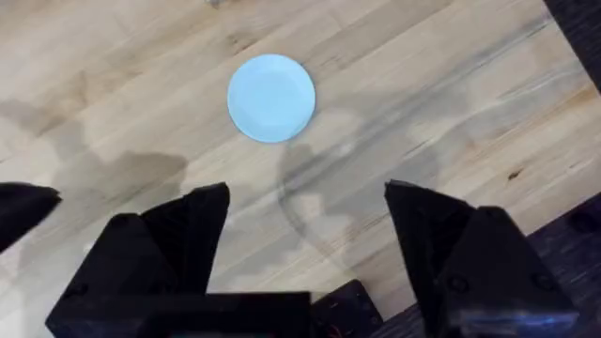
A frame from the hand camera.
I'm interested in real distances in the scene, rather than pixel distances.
Q1. How much distance lies between point 26,146 and point 310,98, point to point? Reply in plain English.
A1. The actual distance between point 26,146 and point 310,98 is close to 385 mm.

Q2. Find the distance between point 453,160 and the camera. Reply in plain English.
A2. The z-distance from the camera to point 453,160 is 453 mm.

Q3. Distance of point 331,162 from camera < 200 mm? Yes or no?
A3. No.

Q4. Please tell me the depth of point 81,48 as seen from the camera. Reply in plain English.
A4. The camera sees point 81,48 at a depth of 458 mm.

